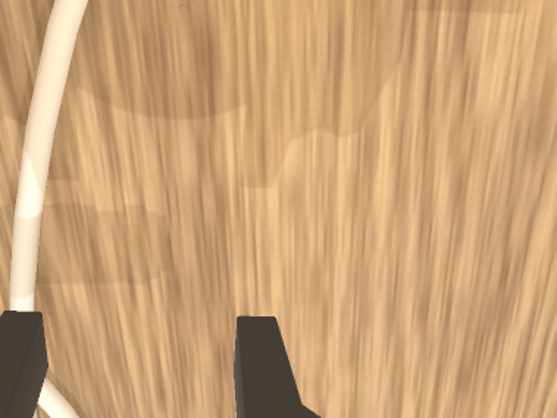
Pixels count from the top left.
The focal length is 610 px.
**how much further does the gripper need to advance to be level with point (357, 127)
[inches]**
Around 1.6 inches.

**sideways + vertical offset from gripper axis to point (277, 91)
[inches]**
Right 1.2 inches / up 1.5 inches.

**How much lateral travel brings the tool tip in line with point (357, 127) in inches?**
Right 2.0 inches.

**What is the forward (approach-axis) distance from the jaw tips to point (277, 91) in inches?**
Around 1.6 inches.

